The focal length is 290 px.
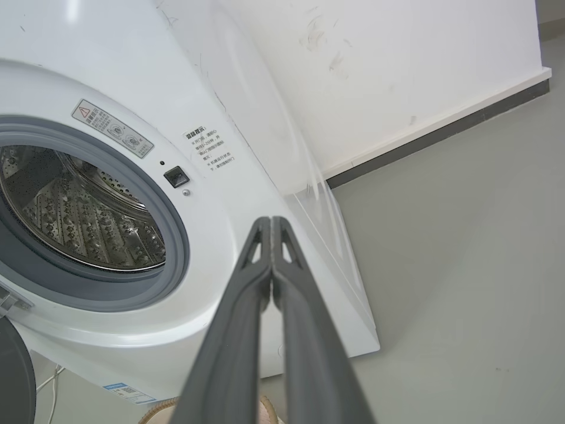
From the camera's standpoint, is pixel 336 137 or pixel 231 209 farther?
pixel 336 137

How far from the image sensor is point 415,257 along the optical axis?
2.220 feet

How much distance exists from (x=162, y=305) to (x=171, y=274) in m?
0.095

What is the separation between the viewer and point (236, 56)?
0.425 m

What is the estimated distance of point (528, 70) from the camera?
81.9 cm

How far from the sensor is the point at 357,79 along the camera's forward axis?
33.02 inches

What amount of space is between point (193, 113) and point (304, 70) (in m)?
0.650

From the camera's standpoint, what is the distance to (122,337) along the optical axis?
1.747ft

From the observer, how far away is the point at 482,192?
71.6cm

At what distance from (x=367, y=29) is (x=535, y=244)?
0.636m

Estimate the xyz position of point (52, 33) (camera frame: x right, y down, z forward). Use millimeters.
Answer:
(-197, -153, 229)

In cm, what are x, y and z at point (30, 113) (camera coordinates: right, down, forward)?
(-26.8, -10.5, 28.7)

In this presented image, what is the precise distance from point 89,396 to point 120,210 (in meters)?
0.597

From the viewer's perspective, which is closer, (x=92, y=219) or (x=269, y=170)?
(x=269, y=170)

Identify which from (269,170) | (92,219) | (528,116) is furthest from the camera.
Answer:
(528,116)

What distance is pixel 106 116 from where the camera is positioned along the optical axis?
0.955 ft

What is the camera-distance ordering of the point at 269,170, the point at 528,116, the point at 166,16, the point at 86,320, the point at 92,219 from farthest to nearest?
the point at 528,116 → the point at 92,219 → the point at 86,320 → the point at 269,170 → the point at 166,16

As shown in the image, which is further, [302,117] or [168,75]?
[302,117]

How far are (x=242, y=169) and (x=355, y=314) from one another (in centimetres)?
31.2

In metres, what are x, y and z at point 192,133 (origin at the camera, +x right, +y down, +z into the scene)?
(-0.090, -0.078, 0.285)

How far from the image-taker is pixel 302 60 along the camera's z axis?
31.85 inches

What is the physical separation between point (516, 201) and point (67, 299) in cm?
92.0

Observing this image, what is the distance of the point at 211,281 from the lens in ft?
1.471
